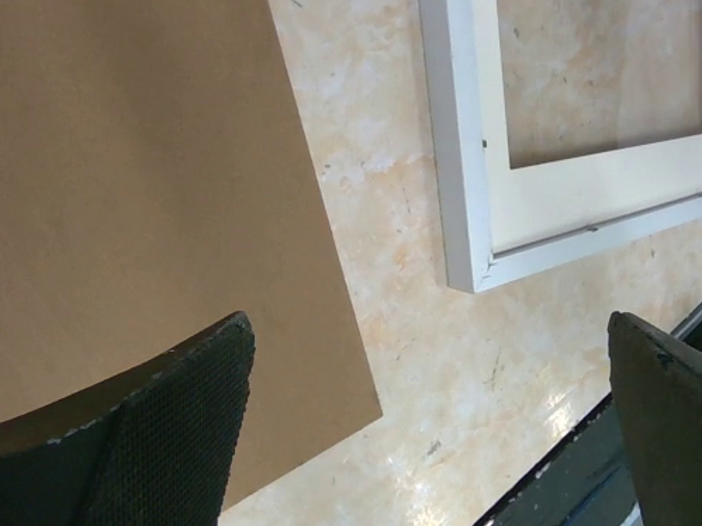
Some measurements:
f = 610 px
the spot at pixel (356,324) z-depth	35.7 centimeters
the spot at pixel (163,2) z-depth	28.3 centimeters
the spot at pixel (674,142) z-depth	46.8 centimeters
